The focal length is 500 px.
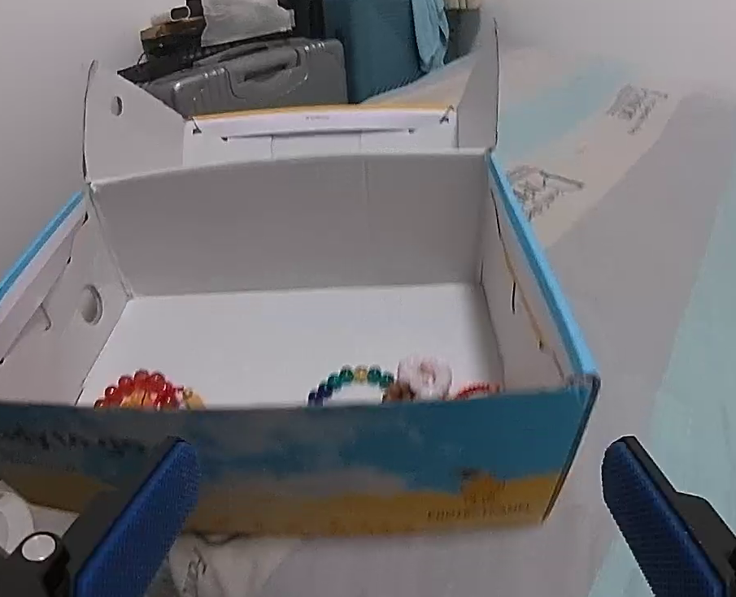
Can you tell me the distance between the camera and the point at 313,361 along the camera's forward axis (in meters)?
0.361

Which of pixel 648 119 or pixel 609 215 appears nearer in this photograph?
pixel 609 215

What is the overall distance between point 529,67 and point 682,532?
48.33 inches

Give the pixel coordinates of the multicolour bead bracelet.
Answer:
(350, 377)

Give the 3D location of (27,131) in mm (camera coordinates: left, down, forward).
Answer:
(677, -326, 782)

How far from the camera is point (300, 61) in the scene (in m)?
0.928

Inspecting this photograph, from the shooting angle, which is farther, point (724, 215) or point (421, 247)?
point (724, 215)

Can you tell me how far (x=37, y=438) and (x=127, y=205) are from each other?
23.3 centimetres

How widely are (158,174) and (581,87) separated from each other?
0.961 metres

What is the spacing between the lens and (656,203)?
567 mm

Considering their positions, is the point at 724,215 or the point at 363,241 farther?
the point at 724,215

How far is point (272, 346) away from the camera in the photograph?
37.8 centimetres

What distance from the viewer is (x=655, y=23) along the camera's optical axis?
964 millimetres

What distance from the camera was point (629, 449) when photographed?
0.096m

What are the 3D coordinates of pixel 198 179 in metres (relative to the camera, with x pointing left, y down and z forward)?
(0.135, -0.094, 0.372)

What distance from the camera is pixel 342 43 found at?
1.022 metres

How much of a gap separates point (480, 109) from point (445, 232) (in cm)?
12.9

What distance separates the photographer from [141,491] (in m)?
0.083
